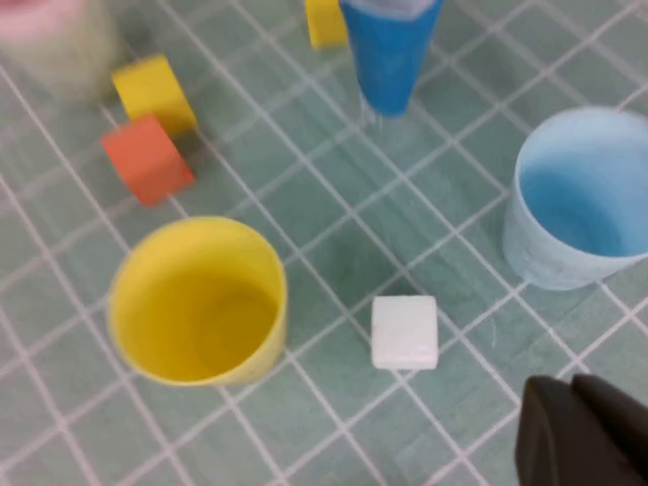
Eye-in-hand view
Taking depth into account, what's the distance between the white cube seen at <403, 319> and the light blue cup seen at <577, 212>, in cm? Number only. 12.6
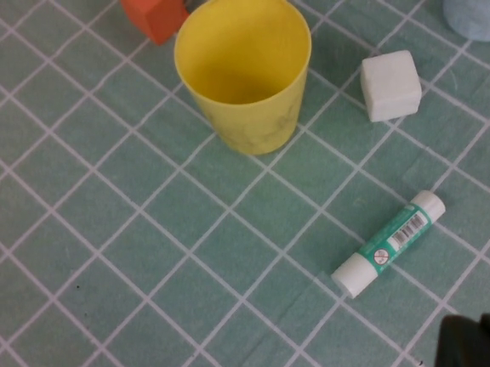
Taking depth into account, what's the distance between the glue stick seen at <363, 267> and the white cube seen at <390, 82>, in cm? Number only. 12.7
